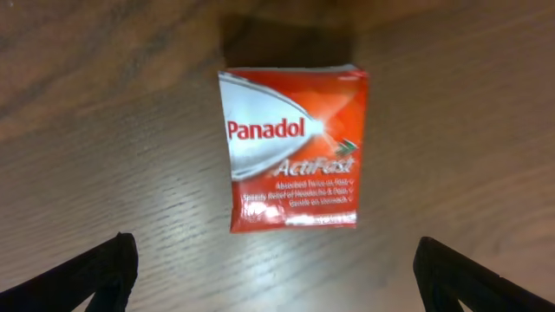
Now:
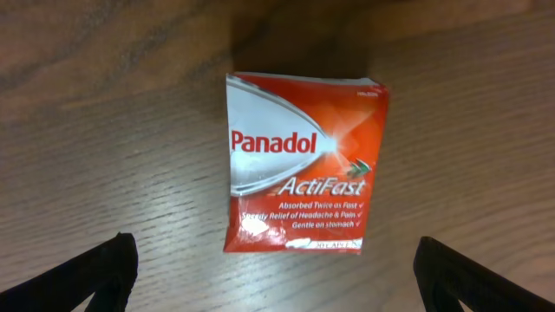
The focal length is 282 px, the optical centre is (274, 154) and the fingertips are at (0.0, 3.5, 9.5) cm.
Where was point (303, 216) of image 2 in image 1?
[298, 194]
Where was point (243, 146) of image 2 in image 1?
[238, 135]
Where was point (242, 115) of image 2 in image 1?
[235, 106]
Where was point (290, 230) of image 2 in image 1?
[288, 208]
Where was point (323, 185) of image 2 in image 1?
[315, 164]
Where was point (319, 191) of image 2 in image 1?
[312, 171]
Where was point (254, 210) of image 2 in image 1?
[254, 192]
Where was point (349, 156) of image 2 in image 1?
[335, 136]
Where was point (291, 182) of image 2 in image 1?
[285, 164]
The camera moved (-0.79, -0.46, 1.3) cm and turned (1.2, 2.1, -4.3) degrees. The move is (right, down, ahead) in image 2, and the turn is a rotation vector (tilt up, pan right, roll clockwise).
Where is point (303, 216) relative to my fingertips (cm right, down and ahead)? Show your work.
In image 1: (298, 194)
Lens distortion: small
Corrected for the turn = (298, 194) rotated by (-1.2, -2.1, 4.3) degrees = (284, 201)
Disparity in x = 284 - 303 = -19 px
Pixels from centre = 284 - 274 = 10 px
Depth = (focal length * move right - pixels from centre * move ahead) / disparity = (282 * (-0.79) - 10 * 1.3) / (-19) = (-222.78 - 13) / (-19) = -235.78 / (-19) = 12.4 cm
Right of the camera = (x - centre x) * depth / focal length = (303 - 274) * 12.4 / 282 = 1.3 cm
Down from the camera = (y - centre y) * depth / focal length = (216 - 154) * 12.4 / 282 = 2.7 cm
Offset = (right, down, depth) - fingertips = (1.3, 2.7, 12.4) - (0.0, 3.5, 9.5) = (1.3, -0.8, 2.9) cm
Between the fingers? no
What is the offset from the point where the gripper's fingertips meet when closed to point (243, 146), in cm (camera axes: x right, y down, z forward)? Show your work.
In image 1: (238, 135)
Lens distortion: small
Corrected for the turn = (238, 135) rotated by (-1.2, -2.1, 4.3) degrees = (229, 138)
Disparity in x = 229 - 243 = -14 px
Pixels from centre = 229 - 274 = -45 px
Depth = (focal length * move right - pixels from centre * move ahead) / disparity = (282 * (-0.79) - (-45) * 1.3) / (-14) = (-222.78 - (-58.5)) / (-14) = -164.28 / (-14) = 11.7 cm
Right of the camera = (x - centre x) * depth / focal length = (243 - 274) * 11.7 / 282 = -1.3 cm
Down from the camera = (y - centre y) * depth / focal length = (146 - 154) * 11.7 / 282 = -0.3 cm
Offset = (right, down, depth) - fingertips = (-1.3, -0.3, 11.7) - (0.0, 3.5, 9.5) = (-1.3, -3.8, 2.2) cm
Between the fingers? no
